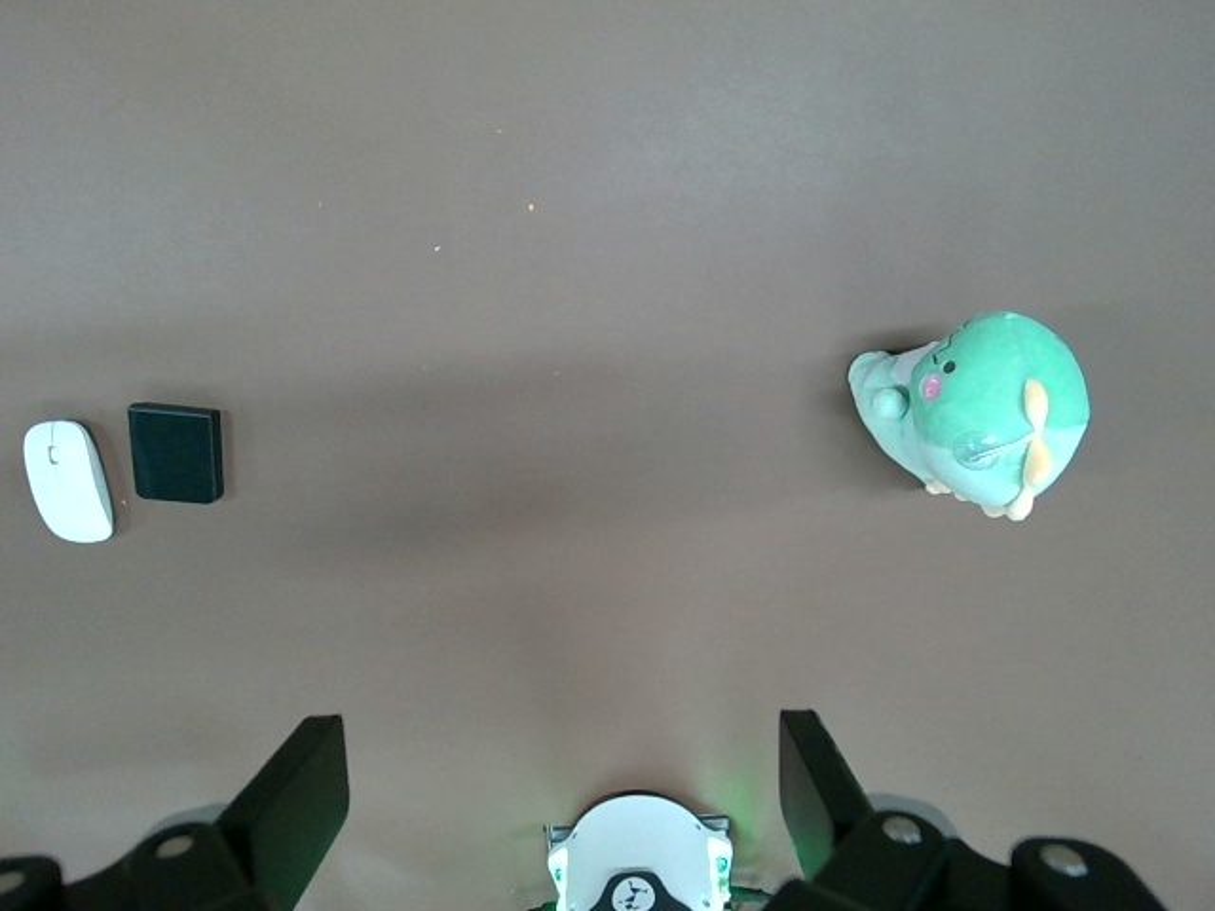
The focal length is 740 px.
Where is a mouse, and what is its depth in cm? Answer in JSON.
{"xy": [71, 481], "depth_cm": 63.6}
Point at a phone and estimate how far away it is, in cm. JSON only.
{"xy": [177, 454], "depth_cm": 62.9}
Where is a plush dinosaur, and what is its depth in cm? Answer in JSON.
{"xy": [978, 407], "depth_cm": 44.3}
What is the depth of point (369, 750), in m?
0.73
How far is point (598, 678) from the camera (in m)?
0.70
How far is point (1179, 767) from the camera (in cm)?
70.8
